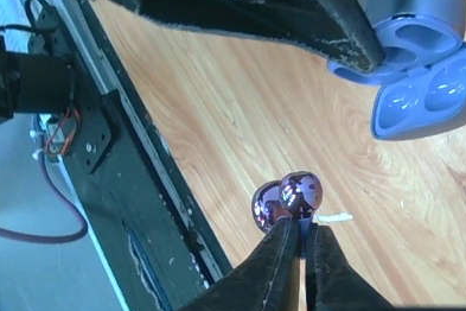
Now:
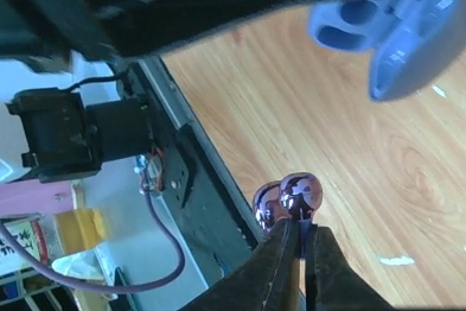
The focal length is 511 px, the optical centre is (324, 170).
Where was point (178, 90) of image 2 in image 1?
[109, 58]
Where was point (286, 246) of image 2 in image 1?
on the gripper
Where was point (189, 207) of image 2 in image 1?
[99, 173]
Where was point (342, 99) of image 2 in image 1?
[308, 77]
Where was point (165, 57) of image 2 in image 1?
[106, 22]
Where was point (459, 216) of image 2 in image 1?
[401, 178]
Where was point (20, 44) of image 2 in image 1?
moved
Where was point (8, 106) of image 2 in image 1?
out of view
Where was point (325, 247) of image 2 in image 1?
on the gripper
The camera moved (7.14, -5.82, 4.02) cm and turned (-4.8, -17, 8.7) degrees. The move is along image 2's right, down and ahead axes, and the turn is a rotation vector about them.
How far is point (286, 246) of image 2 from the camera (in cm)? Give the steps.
Same point in image 1: it moves with the camera, so can't triangulate
Estimated depth ≈ 11.7 cm
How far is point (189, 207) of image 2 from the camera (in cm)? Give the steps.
Same point in image 1: (99, 173)
Lens distortion: small
Without the rotation = (99, 173) rotated by (4.8, 17, -8.7) degrees = (262, 152)
Parallax in x = 262 - 189 = 73 px
Pixels from centre = 262 - 324 = -62 px
Depth = (focal length · move right - pixels from centre · move ahead) / parallax = (511 · 7.14 - (-62) · 4.02) / 73 = (3648.54 - (-249.24)) / 73 = 3897.78 / 73 = 53.4 cm
